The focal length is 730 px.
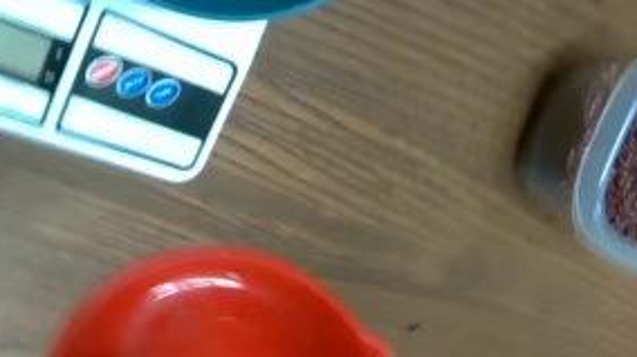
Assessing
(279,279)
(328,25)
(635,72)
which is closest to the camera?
(279,279)

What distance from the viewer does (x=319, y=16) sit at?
0.370 m

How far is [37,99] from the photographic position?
11.55 inches

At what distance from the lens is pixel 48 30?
285mm

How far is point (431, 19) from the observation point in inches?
16.02

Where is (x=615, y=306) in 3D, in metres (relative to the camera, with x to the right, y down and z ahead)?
(0.220, 0.096, 0.568)

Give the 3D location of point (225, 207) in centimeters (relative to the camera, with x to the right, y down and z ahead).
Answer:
(-4.9, 1.5, 37.2)

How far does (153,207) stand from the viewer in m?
0.352

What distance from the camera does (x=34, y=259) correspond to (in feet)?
1.073

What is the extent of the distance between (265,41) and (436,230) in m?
0.167

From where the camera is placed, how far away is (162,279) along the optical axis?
0.407ft

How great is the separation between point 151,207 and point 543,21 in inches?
10.21

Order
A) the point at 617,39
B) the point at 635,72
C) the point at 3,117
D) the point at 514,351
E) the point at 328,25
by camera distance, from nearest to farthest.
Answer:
the point at 3,117, the point at 328,25, the point at 635,72, the point at 617,39, the point at 514,351

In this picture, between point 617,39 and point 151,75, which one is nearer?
point 151,75

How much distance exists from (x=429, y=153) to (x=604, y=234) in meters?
0.104

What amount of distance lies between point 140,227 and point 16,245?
59 millimetres

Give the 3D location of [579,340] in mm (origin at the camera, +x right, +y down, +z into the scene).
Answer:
(190, 119, 558)

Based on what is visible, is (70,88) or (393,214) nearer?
(70,88)

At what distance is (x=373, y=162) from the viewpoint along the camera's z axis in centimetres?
41.4

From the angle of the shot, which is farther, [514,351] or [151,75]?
[514,351]

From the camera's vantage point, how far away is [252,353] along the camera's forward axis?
0.130 m

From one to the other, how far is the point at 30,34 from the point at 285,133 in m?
0.143

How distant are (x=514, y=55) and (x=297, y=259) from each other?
17.7 cm
